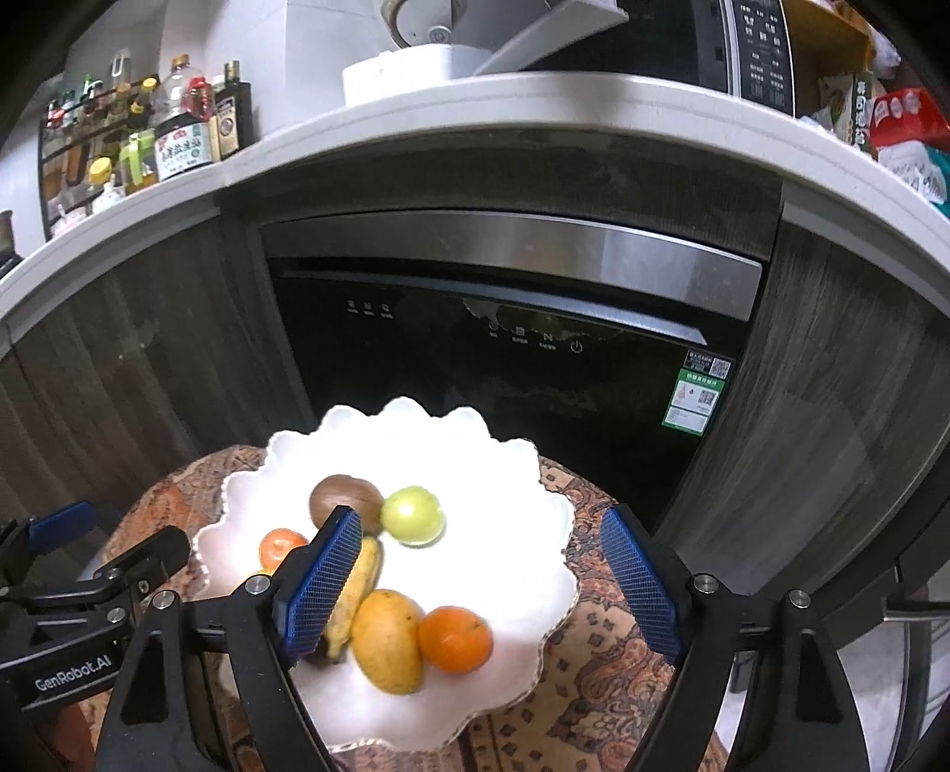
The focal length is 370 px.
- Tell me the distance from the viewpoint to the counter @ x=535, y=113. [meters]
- About 0.189 m
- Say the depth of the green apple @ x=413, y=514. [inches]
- About 10.3 in
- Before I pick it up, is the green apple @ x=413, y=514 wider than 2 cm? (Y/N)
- Y
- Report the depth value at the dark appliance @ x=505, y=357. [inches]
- About 14.5 in
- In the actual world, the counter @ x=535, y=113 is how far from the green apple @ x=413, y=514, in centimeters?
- About 30.3 cm
